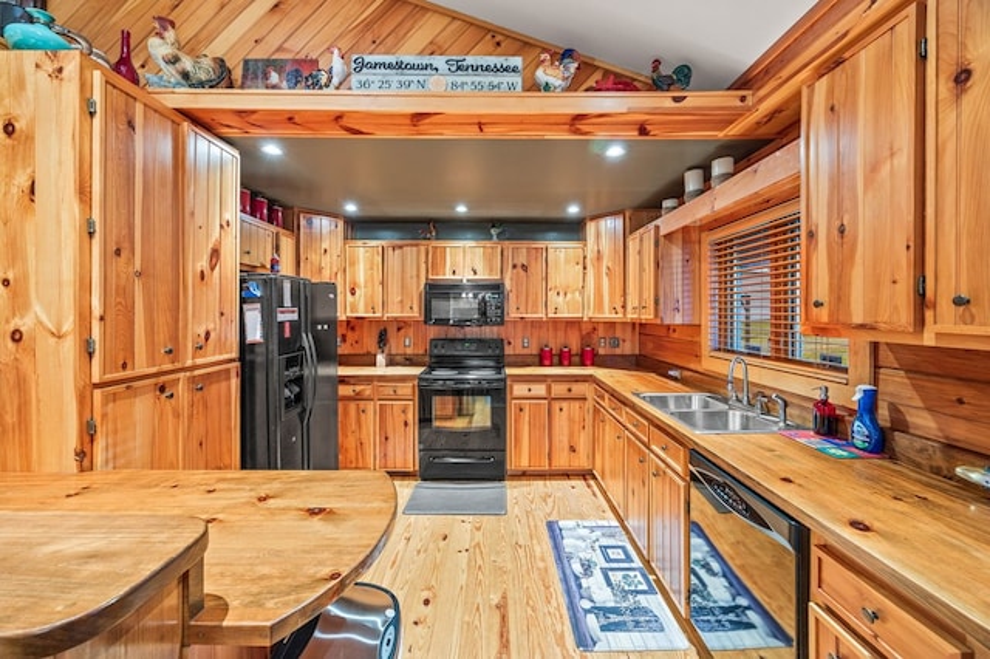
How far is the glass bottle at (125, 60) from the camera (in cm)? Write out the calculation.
Opposite edges: (122, 29), (133, 84)
True size ≈ 25.8 cm
Size in the image = √((133 − 122)² + (84 − 29)²) = 56 px
Focal length ≈ 430 px
Depth = focal length × true size / size in the image = 430 × 25.8 / 56 = 198.1 cm
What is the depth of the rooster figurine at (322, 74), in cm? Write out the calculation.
Opposite edges: (306, 77), (348, 77)
True size ≈ 21.4 cm
Size in the image = 348 − 306 = 42 px
Depth = focal length × true size / size in the image = 430 × 21.4 / 42 = 219.1 cm
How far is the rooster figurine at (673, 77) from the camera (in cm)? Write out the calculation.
Opposite edges: (650, 75), (692, 74)
True size ≈ 21.6 cm
Size in the image = √((692 − 650)² + (75 − 74)²) = 42 px
Depth = focal length × true size / size in the image = 430 × 21.6 / 42 = 221.1 cm
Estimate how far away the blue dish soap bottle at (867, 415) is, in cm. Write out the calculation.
Opposite edges: (868, 384), (868, 453)
True size ≈ 25.4 cm
Size in the image = 453 − 384 = 69 px
Depth = focal length × true size / size in the image = 430 × 25.4 / 69 = 158.3 cm
